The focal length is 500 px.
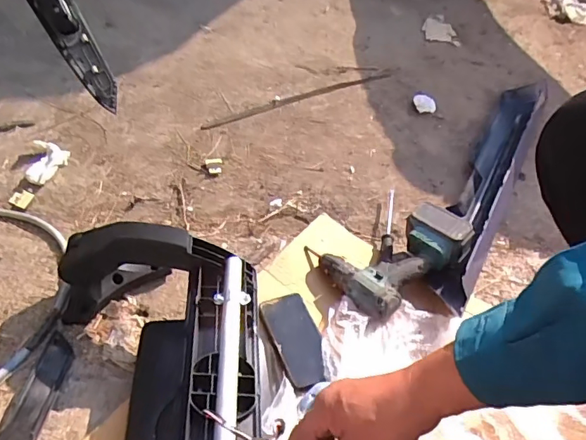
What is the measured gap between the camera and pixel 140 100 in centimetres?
125.0

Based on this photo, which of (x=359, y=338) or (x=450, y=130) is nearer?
(x=359, y=338)

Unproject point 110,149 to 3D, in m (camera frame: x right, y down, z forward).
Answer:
(-0.415, -0.159, 1.140)

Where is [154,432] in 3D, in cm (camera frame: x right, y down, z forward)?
(-17.1, 26.4, 62.1)

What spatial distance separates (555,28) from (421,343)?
1.229m

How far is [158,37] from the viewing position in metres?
1.504

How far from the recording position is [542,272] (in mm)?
357

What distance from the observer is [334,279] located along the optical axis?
2.834 ft

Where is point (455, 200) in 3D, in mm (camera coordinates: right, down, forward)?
(339, -40, 1042)

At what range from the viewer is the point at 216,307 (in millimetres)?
694

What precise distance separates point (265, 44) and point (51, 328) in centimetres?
97.6

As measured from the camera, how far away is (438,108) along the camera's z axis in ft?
4.102

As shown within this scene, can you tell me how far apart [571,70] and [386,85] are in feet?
1.788

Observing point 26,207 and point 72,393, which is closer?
point 72,393

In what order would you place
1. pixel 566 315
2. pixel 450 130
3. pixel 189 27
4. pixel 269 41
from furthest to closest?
pixel 189 27 > pixel 269 41 > pixel 450 130 > pixel 566 315

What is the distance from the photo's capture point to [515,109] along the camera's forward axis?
1256 mm

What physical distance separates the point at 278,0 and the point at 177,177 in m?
0.845

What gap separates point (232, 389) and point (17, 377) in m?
0.365

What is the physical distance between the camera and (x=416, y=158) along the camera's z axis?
116.7 cm

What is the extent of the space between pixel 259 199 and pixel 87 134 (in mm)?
444

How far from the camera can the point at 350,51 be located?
143.7 centimetres

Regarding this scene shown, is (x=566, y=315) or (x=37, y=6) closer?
(x=566, y=315)

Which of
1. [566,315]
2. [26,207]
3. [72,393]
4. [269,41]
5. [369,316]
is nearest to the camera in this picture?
[566,315]
